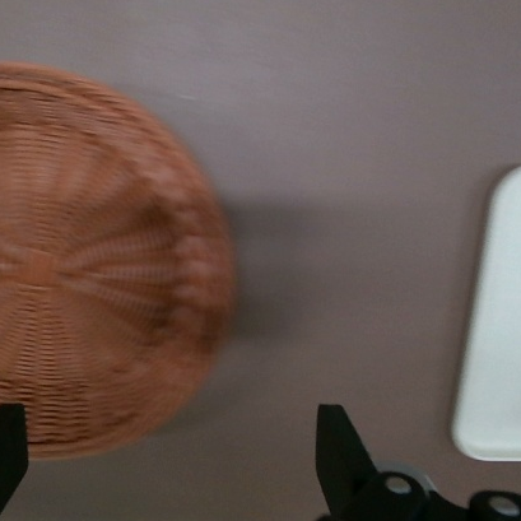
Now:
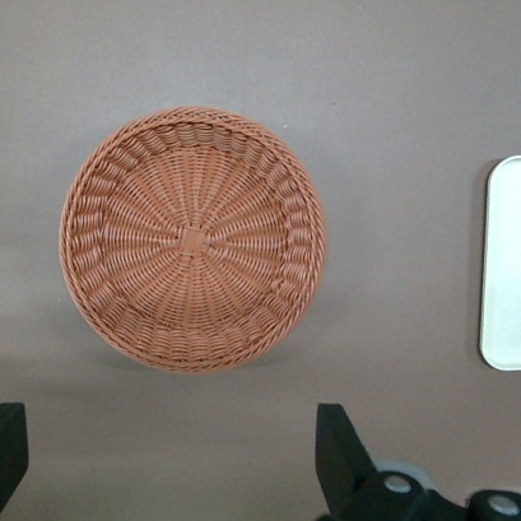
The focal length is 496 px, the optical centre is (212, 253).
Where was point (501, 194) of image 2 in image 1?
[508, 214]
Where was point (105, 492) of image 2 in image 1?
out of view
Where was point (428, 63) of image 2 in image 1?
[417, 6]
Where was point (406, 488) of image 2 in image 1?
on the gripper
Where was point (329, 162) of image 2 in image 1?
[252, 156]
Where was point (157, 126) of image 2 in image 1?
out of view
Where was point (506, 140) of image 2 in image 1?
out of view
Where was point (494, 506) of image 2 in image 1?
on the gripper
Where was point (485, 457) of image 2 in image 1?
out of view
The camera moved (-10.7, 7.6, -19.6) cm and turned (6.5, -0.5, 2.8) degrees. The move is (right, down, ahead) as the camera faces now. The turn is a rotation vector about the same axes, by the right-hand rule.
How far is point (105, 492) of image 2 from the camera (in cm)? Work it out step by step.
In image 1: out of view, so can't triangulate
Depth ≈ 63.6 cm
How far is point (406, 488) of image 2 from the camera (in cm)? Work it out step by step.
In image 1: it moves with the camera, so can't triangulate
Depth ≈ 10.2 cm
